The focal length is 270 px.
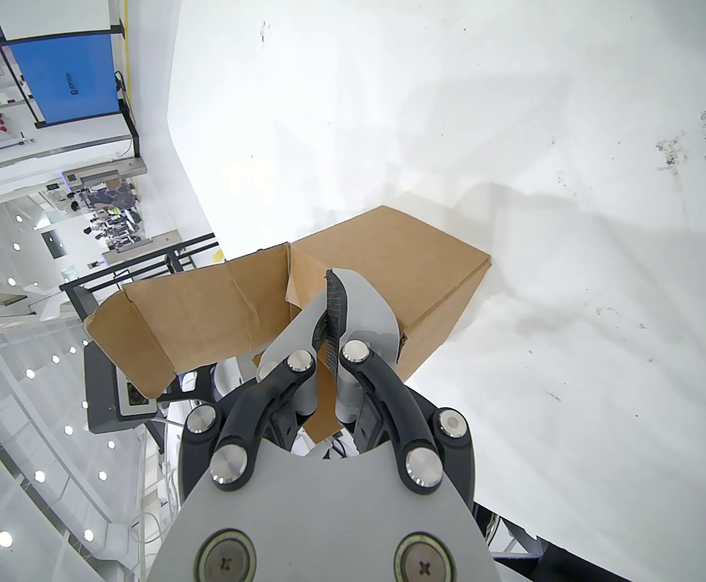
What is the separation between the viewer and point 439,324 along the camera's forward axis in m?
0.142

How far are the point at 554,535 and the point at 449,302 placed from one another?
231 mm

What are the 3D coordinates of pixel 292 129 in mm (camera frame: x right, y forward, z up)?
(-32, 228, 140)

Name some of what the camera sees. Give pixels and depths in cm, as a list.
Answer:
- carton (397, 258): 14.2 cm

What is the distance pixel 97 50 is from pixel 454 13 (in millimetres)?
3750

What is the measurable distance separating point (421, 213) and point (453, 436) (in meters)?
0.136

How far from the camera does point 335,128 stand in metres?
0.191

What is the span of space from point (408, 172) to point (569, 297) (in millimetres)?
110

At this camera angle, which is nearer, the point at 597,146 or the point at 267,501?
the point at 267,501

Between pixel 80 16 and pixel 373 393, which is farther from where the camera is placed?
pixel 80 16

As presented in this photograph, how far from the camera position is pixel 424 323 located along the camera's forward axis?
0.392 feet

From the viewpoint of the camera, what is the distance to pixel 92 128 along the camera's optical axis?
292.6 cm

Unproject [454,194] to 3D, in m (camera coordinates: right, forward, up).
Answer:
(0.070, 0.144, 0.053)

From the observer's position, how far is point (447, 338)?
0.602 feet

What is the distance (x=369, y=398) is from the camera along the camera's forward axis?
0.077 metres

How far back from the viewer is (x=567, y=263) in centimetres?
11.5

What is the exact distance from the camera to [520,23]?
0.089 meters

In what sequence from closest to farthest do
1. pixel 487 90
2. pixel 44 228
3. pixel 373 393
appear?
pixel 373 393, pixel 487 90, pixel 44 228
